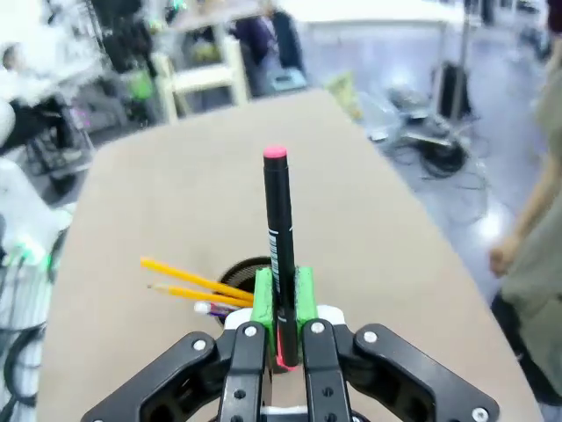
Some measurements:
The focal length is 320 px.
[request] What's the range from the camera to point (401,46)? I need it in centimeters. Answer in JSON.
[reply] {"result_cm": 345}
[request] What is the distance between the camera and point (507,309)? I need it in centimeters. Answer in JSON.
[reply] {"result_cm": 47}
[request] In terms of depth, which comes first from the camera: point (84,207) or point (399,79)? Answer in JSON.
[reply] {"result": "point (84,207)"}
[request] Tell me the distance from the camera to point (275,94). I need it in centimeters. Answer in JSON.
[reply] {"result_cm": 169}
